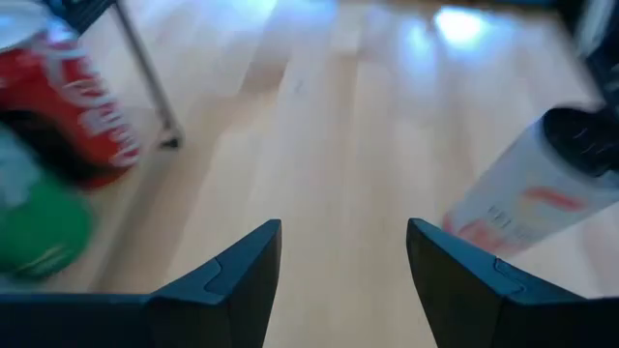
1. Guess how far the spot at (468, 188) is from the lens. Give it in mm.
Roughly 329 millimetres.
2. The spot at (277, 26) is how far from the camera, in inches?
I'd say 18.3 inches.
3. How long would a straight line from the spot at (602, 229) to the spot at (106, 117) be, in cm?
About 45.5 centimetres.
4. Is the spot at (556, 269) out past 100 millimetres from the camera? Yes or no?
yes
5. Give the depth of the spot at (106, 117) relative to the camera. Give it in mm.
Depth: 218 millimetres.
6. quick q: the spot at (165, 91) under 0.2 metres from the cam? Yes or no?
no
